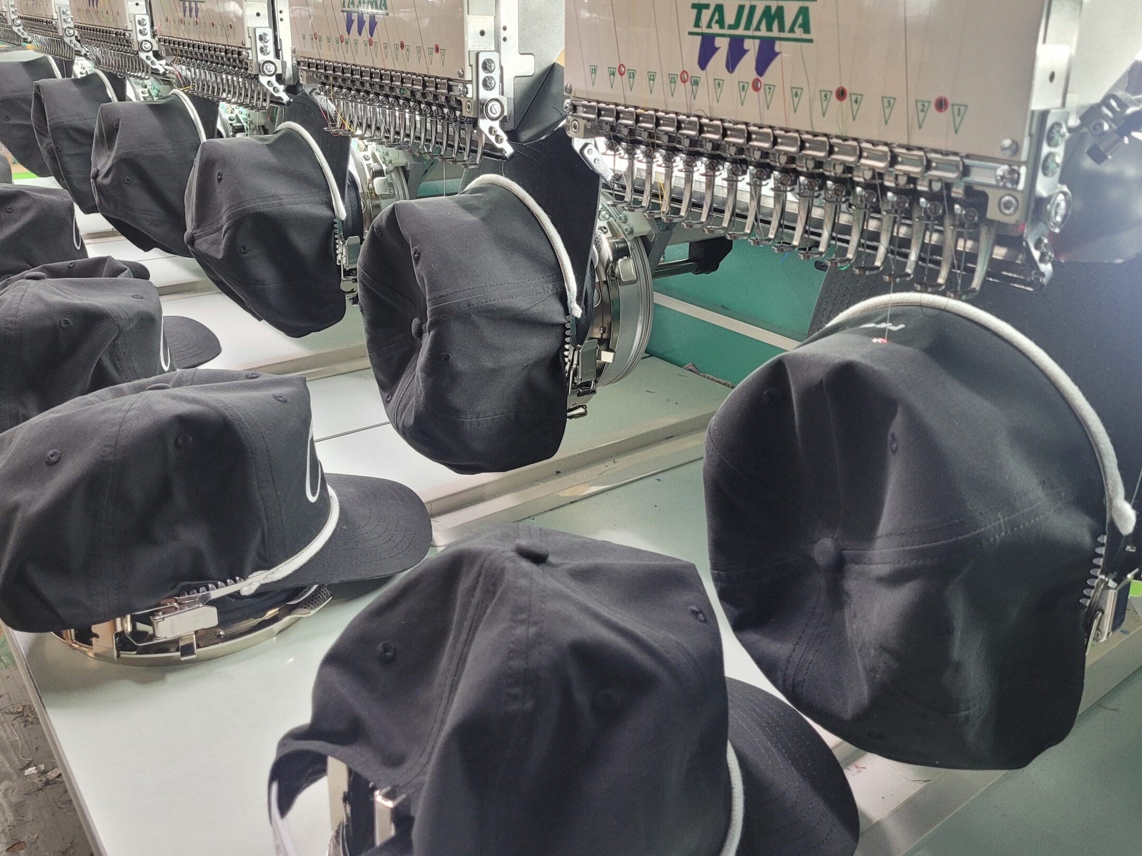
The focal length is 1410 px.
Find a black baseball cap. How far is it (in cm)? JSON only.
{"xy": [914, 531], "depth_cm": 51.5}
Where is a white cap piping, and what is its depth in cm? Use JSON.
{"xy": [1044, 366], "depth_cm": 54.5}
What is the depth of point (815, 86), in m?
0.61
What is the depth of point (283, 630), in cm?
78.5
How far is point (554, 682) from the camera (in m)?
0.48
